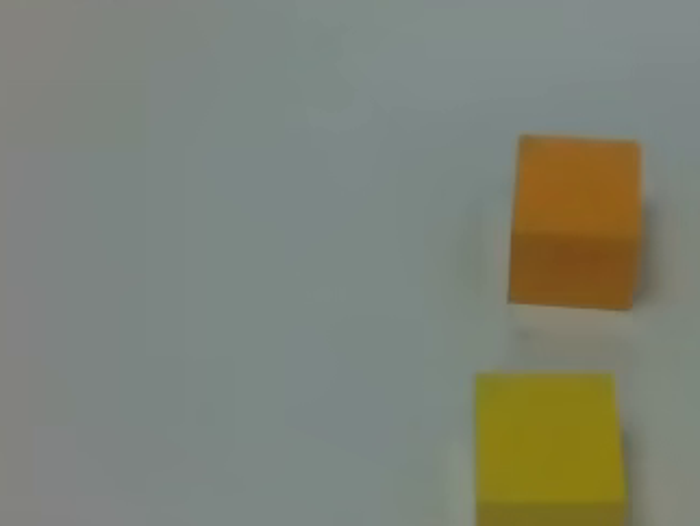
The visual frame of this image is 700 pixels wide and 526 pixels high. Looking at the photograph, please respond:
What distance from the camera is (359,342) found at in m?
0.421

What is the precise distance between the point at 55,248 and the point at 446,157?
0.460ft

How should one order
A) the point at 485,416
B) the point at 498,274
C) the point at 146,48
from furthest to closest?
the point at 146,48, the point at 498,274, the point at 485,416

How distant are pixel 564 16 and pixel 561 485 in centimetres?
22.6

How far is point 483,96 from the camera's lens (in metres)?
0.486

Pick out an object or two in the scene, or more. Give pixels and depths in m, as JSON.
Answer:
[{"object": "loose orange cube", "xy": [575, 222], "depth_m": 0.399}]

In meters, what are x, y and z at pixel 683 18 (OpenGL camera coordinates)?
(0.129, 0.095, -0.502)

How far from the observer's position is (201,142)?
0.484 meters

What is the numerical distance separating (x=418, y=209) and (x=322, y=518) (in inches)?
4.77

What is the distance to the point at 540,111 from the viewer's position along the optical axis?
47.8 cm

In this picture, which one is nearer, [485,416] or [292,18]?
[485,416]

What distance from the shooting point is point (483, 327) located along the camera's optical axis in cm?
42.0

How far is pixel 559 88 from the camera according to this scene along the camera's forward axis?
1.590ft

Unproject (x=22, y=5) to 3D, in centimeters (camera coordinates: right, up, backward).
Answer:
(-13.2, 10.4, -54.2)

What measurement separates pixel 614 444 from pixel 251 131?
0.643 ft

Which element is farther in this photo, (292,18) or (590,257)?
(292,18)

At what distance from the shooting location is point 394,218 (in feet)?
1.486

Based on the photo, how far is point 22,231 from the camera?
18.28 inches
